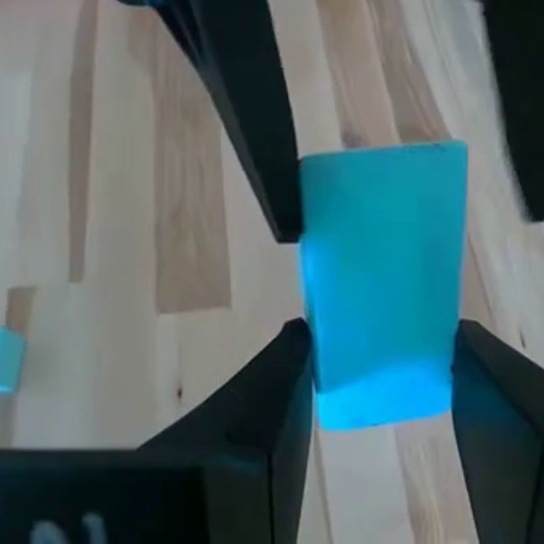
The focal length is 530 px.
(1) gripper aperture needed for the light cyan block at pixel (383, 195)? Use a full sentence.
Solution: The light cyan block at pixel (383, 195) is roughly 2.8 cm across.
